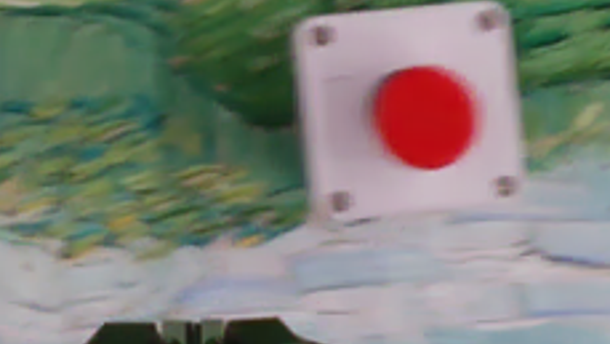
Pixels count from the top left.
the small red button seen at column 422, row 105 breadth: 0.033 m
camera depth of the small red button seen at column 422, row 105: 0.396 m
